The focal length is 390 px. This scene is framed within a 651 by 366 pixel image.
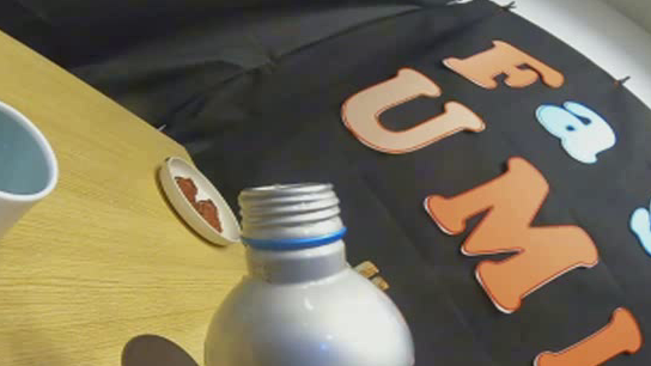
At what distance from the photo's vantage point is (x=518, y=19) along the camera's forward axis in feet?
3.274

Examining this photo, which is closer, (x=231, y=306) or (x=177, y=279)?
(x=231, y=306)

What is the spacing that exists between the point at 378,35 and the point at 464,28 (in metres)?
0.265

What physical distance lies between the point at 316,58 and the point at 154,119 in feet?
1.468

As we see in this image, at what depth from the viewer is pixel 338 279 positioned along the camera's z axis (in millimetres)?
100

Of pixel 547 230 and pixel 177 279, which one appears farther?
pixel 547 230

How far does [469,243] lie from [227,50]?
0.765 metres

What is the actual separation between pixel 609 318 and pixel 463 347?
0.377 meters

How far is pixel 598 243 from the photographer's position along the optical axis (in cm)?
75.3

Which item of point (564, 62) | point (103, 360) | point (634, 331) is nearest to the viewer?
point (103, 360)

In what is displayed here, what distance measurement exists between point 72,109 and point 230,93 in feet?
1.861

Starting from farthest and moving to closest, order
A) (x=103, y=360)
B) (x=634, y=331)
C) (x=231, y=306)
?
(x=634, y=331)
(x=103, y=360)
(x=231, y=306)

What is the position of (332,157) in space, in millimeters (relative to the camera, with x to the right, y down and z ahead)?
(16, -71, 926)

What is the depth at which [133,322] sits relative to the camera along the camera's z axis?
29.2cm

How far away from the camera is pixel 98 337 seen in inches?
9.25

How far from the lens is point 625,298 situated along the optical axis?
69.2cm

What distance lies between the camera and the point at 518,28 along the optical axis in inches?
38.89

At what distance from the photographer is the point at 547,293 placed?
738 millimetres

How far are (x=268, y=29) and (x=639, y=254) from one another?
111.1 centimetres

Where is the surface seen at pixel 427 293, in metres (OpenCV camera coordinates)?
(0.223, 0.265, 0.789)

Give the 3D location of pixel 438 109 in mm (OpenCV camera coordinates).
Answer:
(274, -215, 924)

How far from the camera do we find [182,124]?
0.962 m

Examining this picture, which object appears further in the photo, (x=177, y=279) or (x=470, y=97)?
(x=470, y=97)
